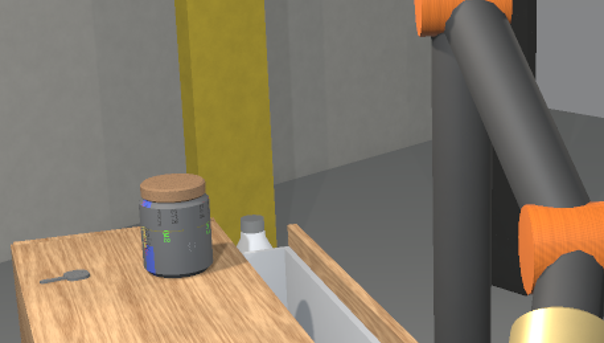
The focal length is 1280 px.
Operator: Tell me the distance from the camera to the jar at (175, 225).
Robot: 4.4 feet
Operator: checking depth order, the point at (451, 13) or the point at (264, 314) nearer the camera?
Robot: the point at (451, 13)
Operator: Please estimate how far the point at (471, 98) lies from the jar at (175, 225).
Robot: 1.6 feet
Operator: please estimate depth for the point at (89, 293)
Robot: 4.3 feet
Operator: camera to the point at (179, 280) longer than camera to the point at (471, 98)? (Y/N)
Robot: Y
